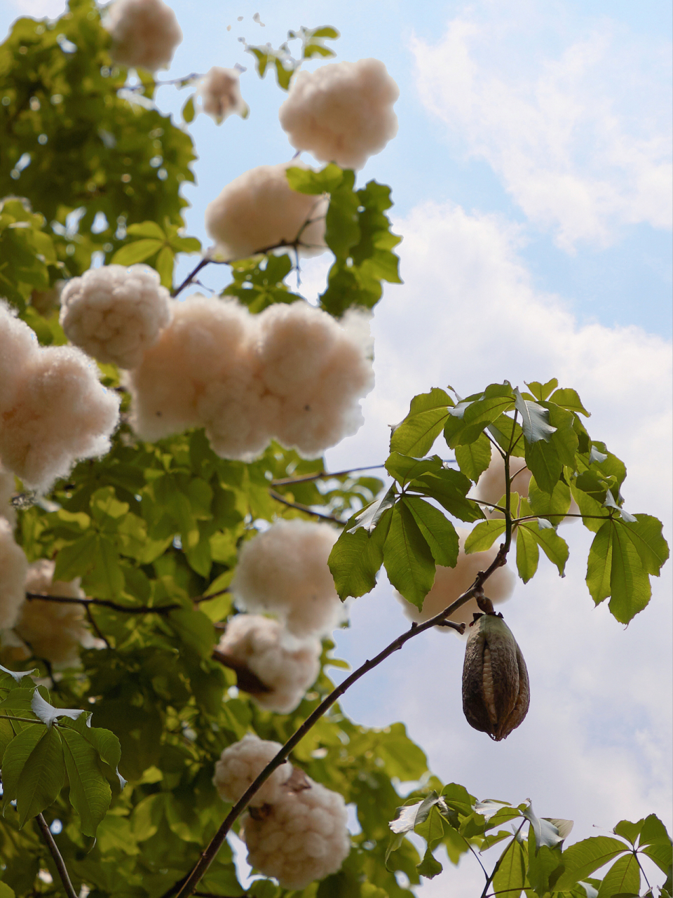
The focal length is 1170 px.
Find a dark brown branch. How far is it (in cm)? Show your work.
Position in the image: (321, 476)
Opposite edges: (271, 484), (384, 465)
Apparent span = sqrt((384 - 271)^2 + (484 - 465)^2) = 115 px
Actual span ≈ 12.9 cm
Depth = focal length * actual span / apparent span = 1170 * 12.9 / 115 = 131.2 cm
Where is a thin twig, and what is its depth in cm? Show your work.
Position in the image: (105, 603)
Opposite edges: (26, 596), (180, 607)
Apparent span = sqrt((180 - 26)^2 + (607 - 596)^2) = 154 px
Actual span ≈ 14.0 cm
Depth = focal length * actual span / apparent span = 1170 * 14.0 / 154 = 106.4 cm
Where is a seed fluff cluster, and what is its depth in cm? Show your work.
Position in the image: (253, 376)
Opposite edges: (127, 382), (371, 372)
Apparent span = sqrt((371 - 127)^2 + (382 - 372)^2) = 244 px
Actual span ≈ 20.6 cm
Depth = focal length * actual span / apparent span = 1170 * 20.6 / 244 = 98.8 cm
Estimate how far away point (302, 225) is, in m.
1.19
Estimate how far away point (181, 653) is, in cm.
104.2
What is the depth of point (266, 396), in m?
0.98
